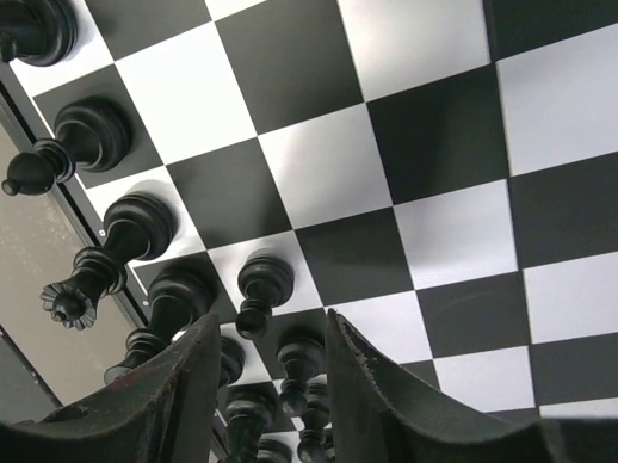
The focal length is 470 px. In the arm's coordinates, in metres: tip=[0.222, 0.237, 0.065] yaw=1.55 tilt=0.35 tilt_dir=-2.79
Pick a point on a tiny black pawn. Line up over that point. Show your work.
Tiny black pawn: pixel (265, 279)
Spot straight below the gripper: (282, 281)
Error right in the picture ≈ -0.006 m
Error up in the picture ≈ 0.001 m
Picture right, in the arm's axes = (cos(yaw), sin(yaw)) = (cos(1.55), sin(1.55)) = (0.021, 1.000)
Picture up, in the arm's axes = (-sin(yaw), cos(yaw)) = (-1.000, 0.021)
Move = error right × picture right + error up × picture up = -0.006 × (0.021, 1.000) + 0.001 × (-1.000, 0.021) = (-0.001, -0.006) m
Goal = tip + move = (0.222, 0.237) + (-0.001, -0.006) = (0.221, 0.231) m
Length of the move = √((-0.001)² + (-0.006)²) = 0.006 m
Already lined up (within 0.02 m)? 0.006 < 0.02, so yes
